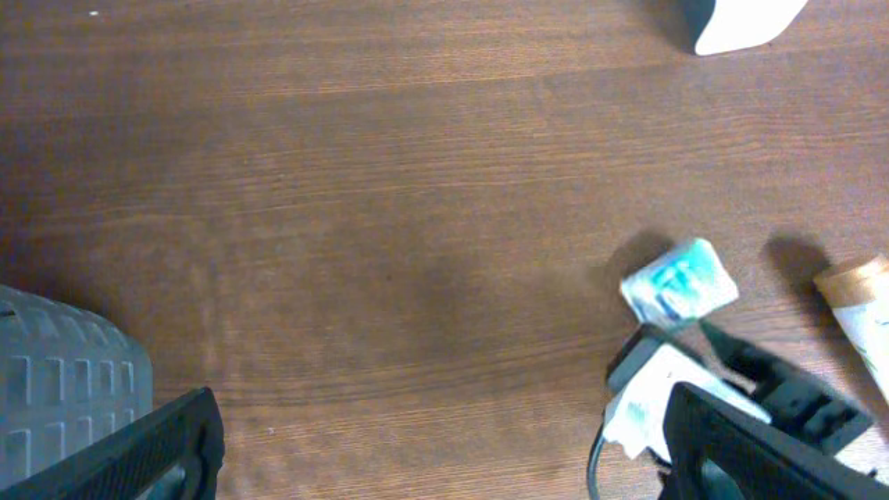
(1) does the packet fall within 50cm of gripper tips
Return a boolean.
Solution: true
